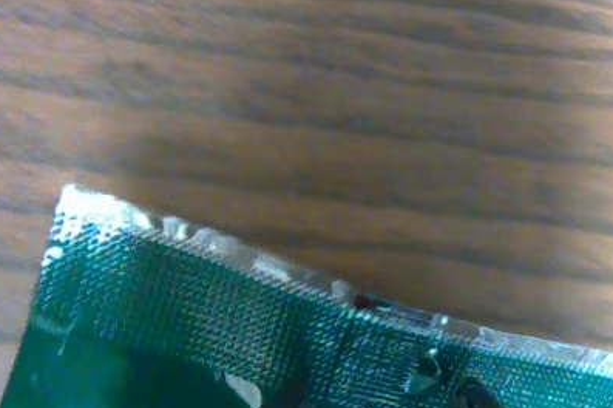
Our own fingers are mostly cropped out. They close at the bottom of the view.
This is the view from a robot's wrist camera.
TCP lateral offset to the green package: 3.5 cm to the left
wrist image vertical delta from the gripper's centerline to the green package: 1.6 cm up
